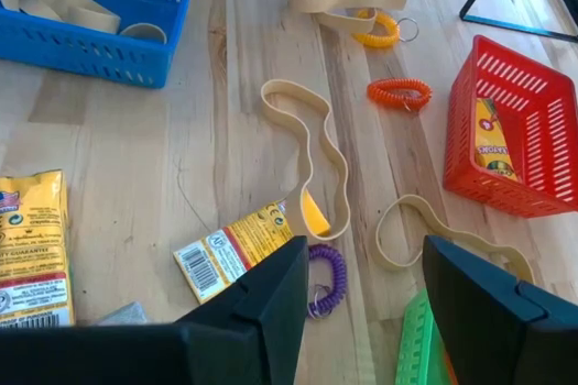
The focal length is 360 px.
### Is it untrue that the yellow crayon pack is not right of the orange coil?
No.

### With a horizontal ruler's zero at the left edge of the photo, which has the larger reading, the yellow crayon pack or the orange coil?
The orange coil.

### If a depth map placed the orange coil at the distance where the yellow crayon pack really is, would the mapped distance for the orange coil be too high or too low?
Too low.

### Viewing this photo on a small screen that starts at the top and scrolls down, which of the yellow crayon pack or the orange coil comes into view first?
The orange coil.

